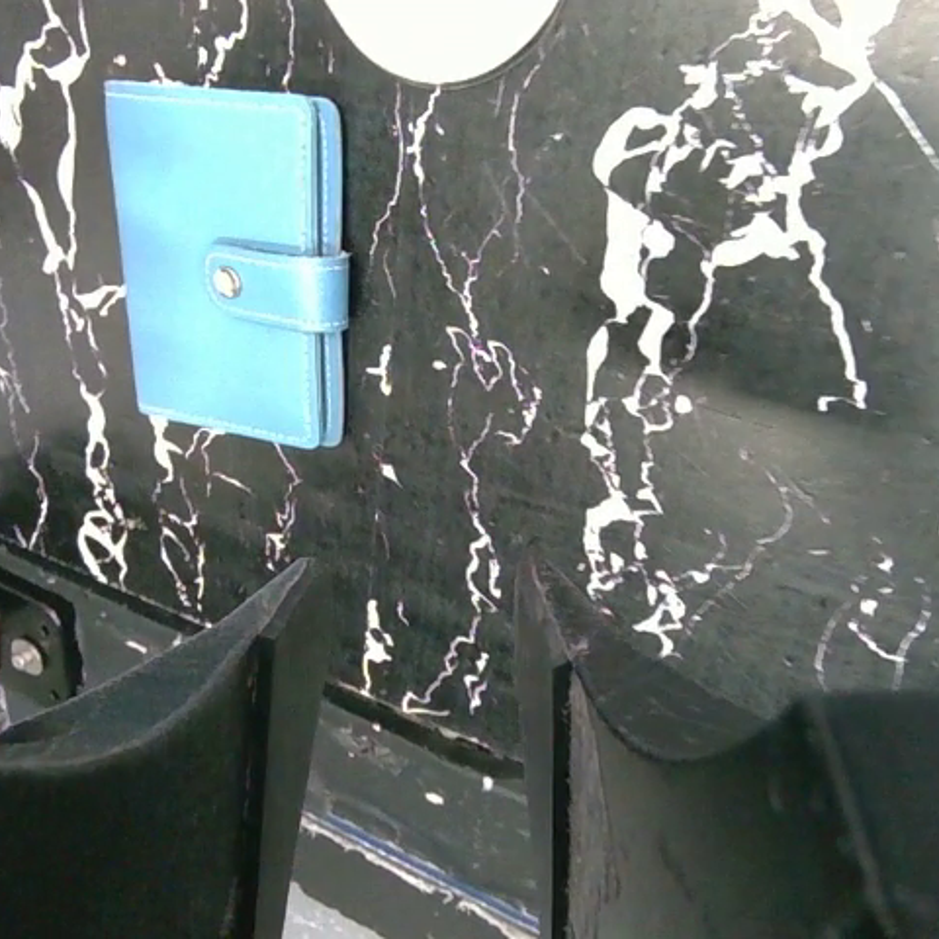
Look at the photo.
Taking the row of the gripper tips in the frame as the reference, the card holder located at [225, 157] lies above it.
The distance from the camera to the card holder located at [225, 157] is 23.9 cm.
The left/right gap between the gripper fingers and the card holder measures 5.7 cm to the left.
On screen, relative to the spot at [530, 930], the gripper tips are higher.
